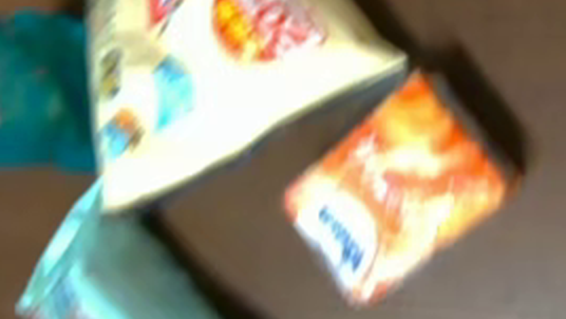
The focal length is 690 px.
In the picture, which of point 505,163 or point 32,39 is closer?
point 505,163

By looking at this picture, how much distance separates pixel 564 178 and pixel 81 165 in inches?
8.08

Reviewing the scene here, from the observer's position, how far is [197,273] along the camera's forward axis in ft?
1.052

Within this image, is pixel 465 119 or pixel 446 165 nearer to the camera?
pixel 446 165

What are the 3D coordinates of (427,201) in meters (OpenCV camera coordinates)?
(0.049, 0.014, 0.228)

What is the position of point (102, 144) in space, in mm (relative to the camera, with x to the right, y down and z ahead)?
(-66, -5, 278)

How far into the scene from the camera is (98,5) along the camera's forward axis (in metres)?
0.306

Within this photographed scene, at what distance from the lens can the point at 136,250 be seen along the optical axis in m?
0.318

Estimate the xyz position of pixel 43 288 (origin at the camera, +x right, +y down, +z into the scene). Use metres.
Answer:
(-0.103, 0.057, 0.323)

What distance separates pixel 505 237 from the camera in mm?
241

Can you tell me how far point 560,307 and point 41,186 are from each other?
262 mm

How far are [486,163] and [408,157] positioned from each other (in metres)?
0.027

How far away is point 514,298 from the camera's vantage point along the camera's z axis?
24.0cm

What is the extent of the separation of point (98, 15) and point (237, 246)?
112 millimetres

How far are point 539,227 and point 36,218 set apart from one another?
0.840 ft

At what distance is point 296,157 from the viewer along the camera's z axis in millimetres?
289

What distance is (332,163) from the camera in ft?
0.810

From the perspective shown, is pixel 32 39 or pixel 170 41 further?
pixel 32 39

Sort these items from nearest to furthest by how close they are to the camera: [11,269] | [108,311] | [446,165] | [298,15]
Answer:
[446,165] → [298,15] → [108,311] → [11,269]

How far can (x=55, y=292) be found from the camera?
1.022 feet

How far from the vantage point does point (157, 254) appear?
0.323 meters

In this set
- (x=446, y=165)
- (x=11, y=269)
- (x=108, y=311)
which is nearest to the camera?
(x=446, y=165)

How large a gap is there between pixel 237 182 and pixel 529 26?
0.140 m
